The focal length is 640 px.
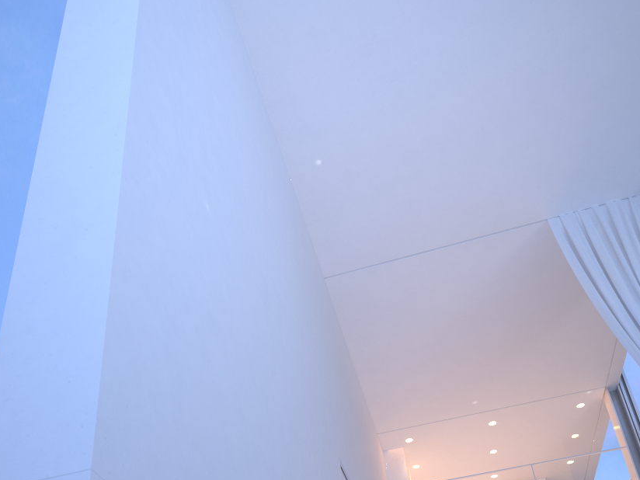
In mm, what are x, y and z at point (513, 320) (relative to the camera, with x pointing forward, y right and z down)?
(4222, 1236, 487)

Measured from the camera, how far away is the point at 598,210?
12.0 ft

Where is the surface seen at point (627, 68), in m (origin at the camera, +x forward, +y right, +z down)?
(3.24, 1.31, -0.67)

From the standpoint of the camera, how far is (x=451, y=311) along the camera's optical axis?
13.5 feet

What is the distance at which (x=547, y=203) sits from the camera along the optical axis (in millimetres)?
3661

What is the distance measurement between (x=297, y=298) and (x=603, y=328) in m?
2.54

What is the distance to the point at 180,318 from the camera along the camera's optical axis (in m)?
1.30

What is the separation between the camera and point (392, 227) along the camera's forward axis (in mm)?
3673

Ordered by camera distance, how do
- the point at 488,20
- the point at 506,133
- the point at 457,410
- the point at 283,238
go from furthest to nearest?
the point at 457,410 → the point at 506,133 → the point at 488,20 → the point at 283,238

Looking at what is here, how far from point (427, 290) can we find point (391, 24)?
1.47 metres

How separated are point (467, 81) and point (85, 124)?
217 cm

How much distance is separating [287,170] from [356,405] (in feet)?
4.77

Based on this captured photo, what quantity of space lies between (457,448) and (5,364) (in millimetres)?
4790

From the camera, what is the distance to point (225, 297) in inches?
65.7

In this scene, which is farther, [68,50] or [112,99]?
[68,50]

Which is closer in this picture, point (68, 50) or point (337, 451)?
point (68, 50)

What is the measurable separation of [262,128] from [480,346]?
221cm

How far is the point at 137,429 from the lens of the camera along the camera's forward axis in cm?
95

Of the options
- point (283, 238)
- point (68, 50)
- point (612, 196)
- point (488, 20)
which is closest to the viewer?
point (68, 50)

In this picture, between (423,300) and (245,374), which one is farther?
(423,300)

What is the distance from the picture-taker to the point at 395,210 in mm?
3606

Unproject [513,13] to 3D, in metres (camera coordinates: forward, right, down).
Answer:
(3.06, 0.76, -0.82)

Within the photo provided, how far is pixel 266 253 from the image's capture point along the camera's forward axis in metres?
2.34
